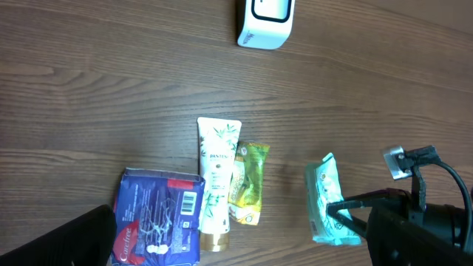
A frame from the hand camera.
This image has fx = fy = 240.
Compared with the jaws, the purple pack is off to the left.
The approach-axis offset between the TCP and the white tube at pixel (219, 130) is 302mm.
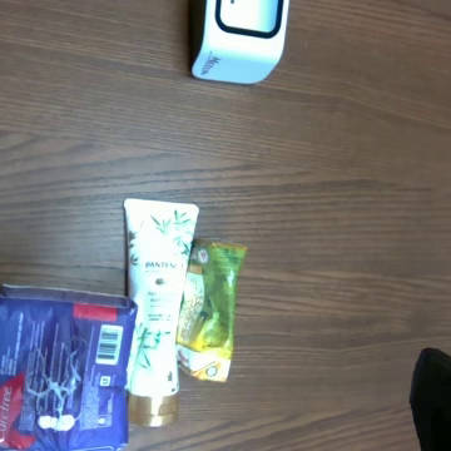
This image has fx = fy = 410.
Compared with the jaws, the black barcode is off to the left.
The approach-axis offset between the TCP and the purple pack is 188mm.
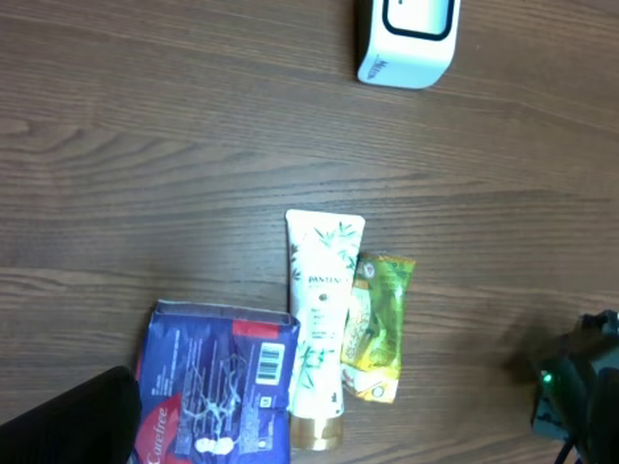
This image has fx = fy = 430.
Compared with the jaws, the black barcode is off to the left.
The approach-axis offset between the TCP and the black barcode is 204mm.
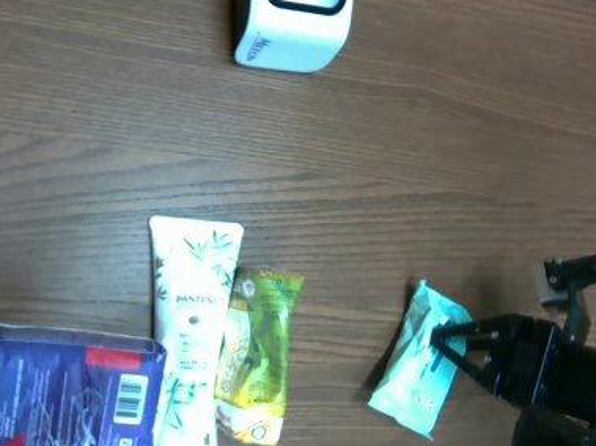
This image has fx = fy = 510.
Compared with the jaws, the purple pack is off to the left.
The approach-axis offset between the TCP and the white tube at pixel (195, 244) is 302mm.
